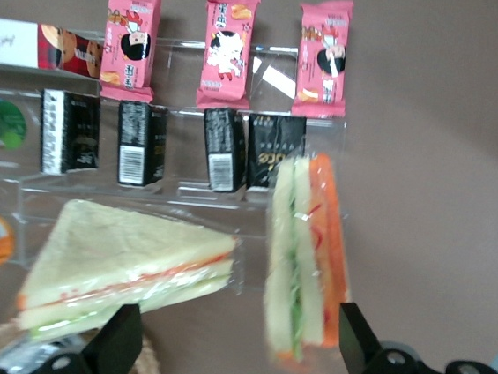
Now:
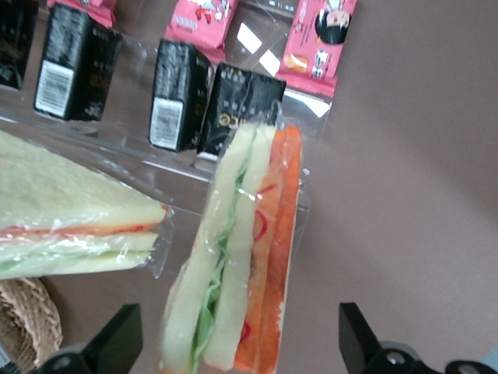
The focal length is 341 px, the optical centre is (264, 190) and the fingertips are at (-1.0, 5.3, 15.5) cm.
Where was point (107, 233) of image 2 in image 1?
[199, 266]
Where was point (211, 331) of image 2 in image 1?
[302, 320]
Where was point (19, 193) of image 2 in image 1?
[137, 249]
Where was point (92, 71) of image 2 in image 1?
[155, 144]
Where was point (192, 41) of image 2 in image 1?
[220, 97]
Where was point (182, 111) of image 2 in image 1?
[232, 160]
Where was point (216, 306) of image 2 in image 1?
[300, 302]
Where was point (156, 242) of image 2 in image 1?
[233, 266]
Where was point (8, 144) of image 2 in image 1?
[112, 214]
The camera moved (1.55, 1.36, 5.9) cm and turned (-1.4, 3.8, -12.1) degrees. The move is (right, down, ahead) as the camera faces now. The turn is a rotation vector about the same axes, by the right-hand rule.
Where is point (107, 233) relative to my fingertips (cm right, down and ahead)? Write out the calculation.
Match in image 1: (199, 266)
Lens distortion: small
Corrected for the turn = (199, 266) rotated by (1.4, -3.8, 12.1) degrees = (162, 241)
Disparity in x = 162 - 107 = 55 px
Pixels from centre = 162 - 264 = -102 px
Depth = (focal length × move right - pixels from centre × move ahead) / disparity = (341 × 1.55 - (-102) × 5.9) / 55 = (528.55 - (-601.8)) / 55 = 1130.35 / 55 = 20.6 cm
Right of the camera ≈ -9.6 cm
Down from the camera ≈ 2.6 cm
From the fingertips = (right, down, depth) - fingertips = (-9.6, 2.6, 20.6) - (-1.0, 5.3, 15.5) = (-8.6, -2.7, 5.1) cm
Between the fingers? no
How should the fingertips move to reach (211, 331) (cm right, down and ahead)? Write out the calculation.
Match in image 1: (302, 320)
Lens distortion: small
Corrected for the turn = (302, 320) rotated by (1.4, -3.8, 12.1) degrees = (252, 313)
Disparity in x = 252 - 211 = 41 px
Pixels from centre = 252 - 264 = -12 px
Depth = (focal length × move right - pixels from centre × move ahead) / disparity = (341 × 1.55 - (-12) × 5.9) / 41 = (528.55 - (-70.8)) / 41 = 599.35 / 41 = 14.6 cm
Right of the camera = (x - centre x) × depth / focal length = (211 - 264) × 14.6 / 341 = -2.3 cm
Down from the camera = (y - centre y) × depth / focal length = (331 - 190) × 14.6 / 341 = 6.0 cm
From the fingertips = (right, down, depth) - fingertips = (-2.3, 6.0, 14.6) - (-1.0, 5.3, 15.5) = (-1.3, 0.7, -0.9) cm
Between the fingers? yes
